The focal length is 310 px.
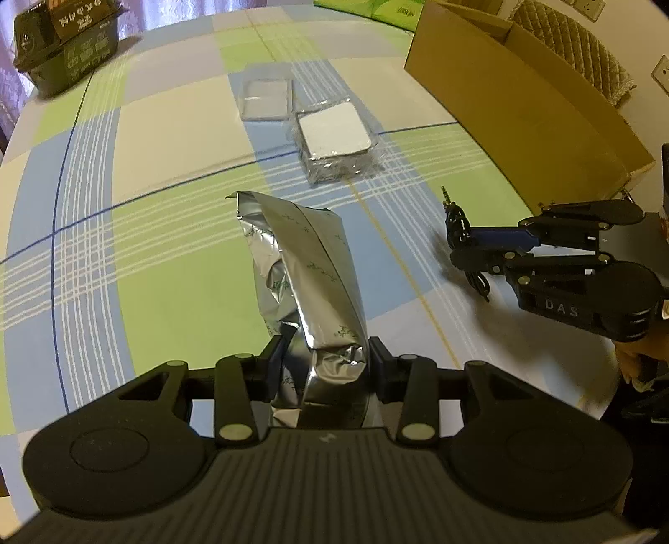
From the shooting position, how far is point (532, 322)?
0.785ft

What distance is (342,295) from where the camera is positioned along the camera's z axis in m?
0.126

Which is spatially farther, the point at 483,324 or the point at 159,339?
the point at 483,324

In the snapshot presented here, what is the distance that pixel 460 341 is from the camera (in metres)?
0.223

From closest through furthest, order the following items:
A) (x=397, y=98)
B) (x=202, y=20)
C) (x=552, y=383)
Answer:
(x=552, y=383) < (x=397, y=98) < (x=202, y=20)

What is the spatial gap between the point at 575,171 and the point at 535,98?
0.084 metres

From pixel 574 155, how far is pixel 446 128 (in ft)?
0.551

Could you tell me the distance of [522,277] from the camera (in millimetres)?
155

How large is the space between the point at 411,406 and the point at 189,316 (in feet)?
0.588

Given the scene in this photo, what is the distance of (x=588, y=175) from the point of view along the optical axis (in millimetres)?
211

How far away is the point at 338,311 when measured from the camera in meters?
0.119

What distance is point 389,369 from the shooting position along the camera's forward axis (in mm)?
102

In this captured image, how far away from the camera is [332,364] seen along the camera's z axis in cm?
11.0

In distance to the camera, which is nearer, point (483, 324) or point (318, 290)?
point (318, 290)

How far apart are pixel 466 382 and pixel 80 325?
25.7cm

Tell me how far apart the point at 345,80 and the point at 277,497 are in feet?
1.391

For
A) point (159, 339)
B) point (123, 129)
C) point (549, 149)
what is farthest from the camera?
point (123, 129)

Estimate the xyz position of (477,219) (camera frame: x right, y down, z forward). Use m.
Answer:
(0.148, -0.048, 0.282)

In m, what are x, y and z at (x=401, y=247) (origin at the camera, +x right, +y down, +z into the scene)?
(0.060, -0.017, 0.254)

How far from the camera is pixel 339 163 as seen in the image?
0.259 m

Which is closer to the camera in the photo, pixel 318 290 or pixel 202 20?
pixel 318 290

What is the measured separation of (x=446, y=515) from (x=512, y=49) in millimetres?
624

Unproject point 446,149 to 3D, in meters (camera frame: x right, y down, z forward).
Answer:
(0.137, -0.137, 0.324)
